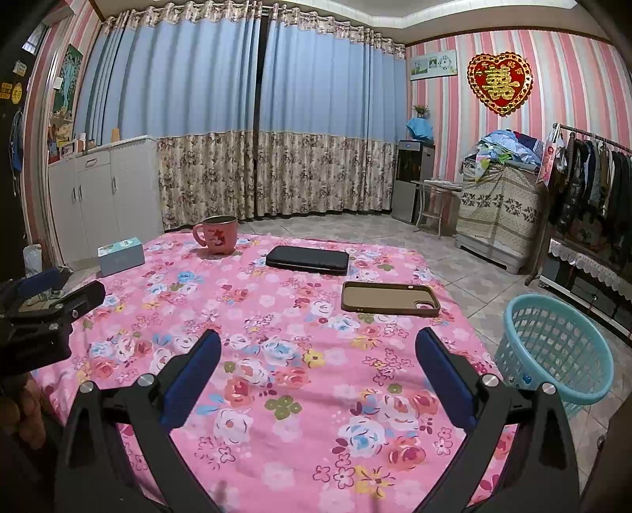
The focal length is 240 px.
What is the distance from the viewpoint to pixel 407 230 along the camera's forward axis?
2498 millimetres

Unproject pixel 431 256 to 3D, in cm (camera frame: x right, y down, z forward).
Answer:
(93.1, -2.4, 183.3)

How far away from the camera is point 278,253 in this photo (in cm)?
47.5

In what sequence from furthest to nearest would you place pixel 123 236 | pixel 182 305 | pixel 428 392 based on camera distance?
pixel 123 236 → pixel 182 305 → pixel 428 392

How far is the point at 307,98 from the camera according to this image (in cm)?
221.9

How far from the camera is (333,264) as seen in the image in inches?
17.23

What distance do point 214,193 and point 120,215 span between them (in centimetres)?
102.8

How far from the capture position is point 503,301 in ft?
3.869

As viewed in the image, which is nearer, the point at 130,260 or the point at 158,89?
the point at 130,260

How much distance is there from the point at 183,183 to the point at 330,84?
6.321ft

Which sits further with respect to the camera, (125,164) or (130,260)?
(125,164)

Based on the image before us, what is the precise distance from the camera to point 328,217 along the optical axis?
2786 mm

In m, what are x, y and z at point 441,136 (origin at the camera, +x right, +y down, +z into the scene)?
(1.500, -1.484, 2.404)

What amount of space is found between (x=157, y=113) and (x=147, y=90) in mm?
282

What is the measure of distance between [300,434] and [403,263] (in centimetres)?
39.9

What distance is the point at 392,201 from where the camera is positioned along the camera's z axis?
3008 millimetres

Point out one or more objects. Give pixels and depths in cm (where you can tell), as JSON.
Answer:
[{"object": "blue basket", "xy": [553, 355]}, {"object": "flowery pink cloth", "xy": [277, 316], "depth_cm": 31.2}]

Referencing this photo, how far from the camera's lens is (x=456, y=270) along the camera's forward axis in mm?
1585
